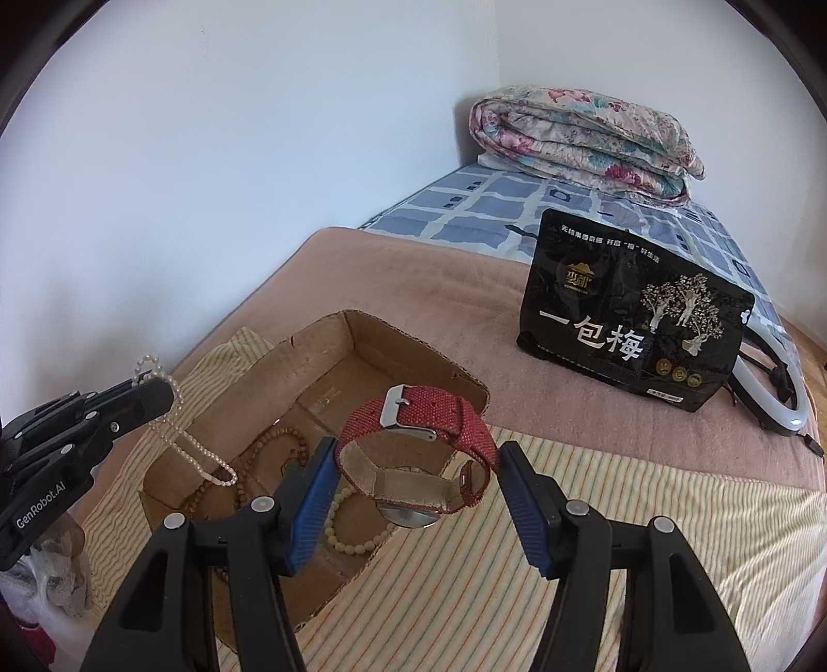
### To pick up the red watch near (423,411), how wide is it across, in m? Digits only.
0.054

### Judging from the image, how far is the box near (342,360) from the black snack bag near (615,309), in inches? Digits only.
10.7

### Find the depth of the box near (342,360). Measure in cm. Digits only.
32.0

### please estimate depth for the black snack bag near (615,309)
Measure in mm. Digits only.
248

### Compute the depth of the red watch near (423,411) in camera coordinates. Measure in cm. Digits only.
9.8

